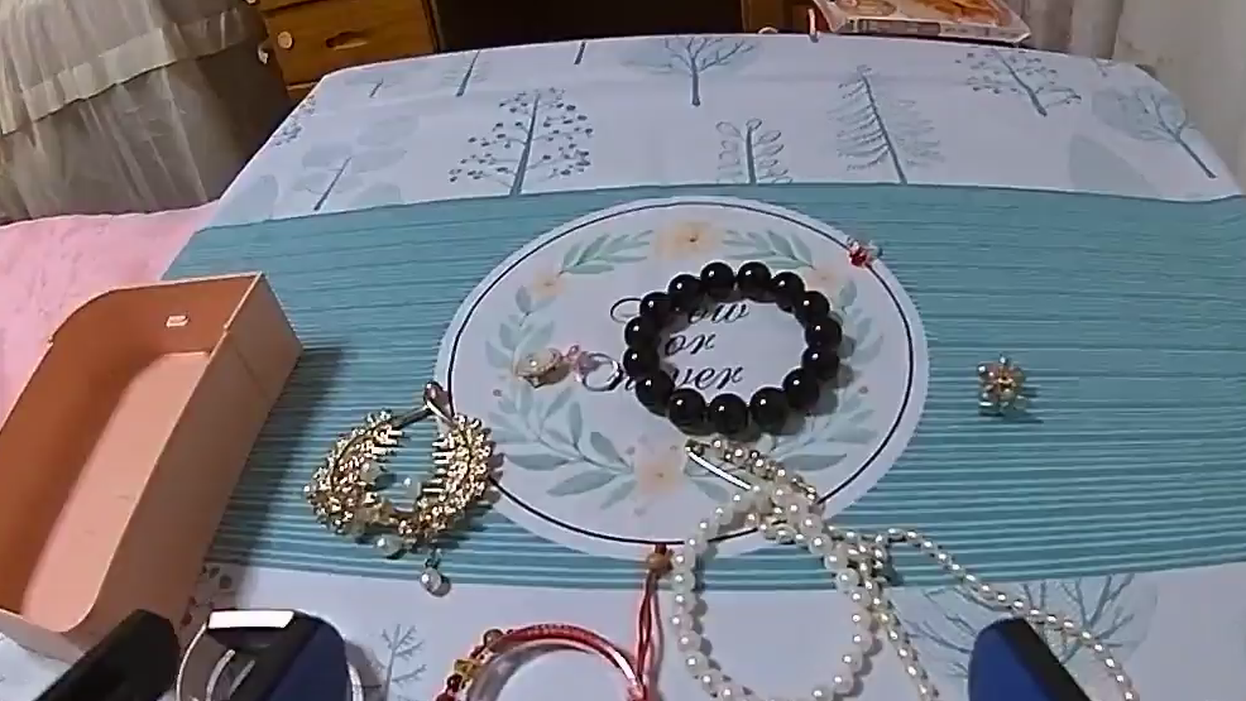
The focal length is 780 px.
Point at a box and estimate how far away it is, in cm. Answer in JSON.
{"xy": [96, 499], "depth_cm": 29.4}
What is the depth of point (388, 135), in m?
0.476
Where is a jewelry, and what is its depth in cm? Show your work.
Position in the image: (798, 390)
Edges: (624, 337), (839, 358)
Apparent span = √((839 - 624)² + (358 - 337)²) = 216 px
Real span ≈ 8.7 cm
Depth = focal length · real span / apparent span = 780 · 8.7 / 216 = 31.4 cm
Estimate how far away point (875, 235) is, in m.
0.360
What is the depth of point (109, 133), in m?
1.192
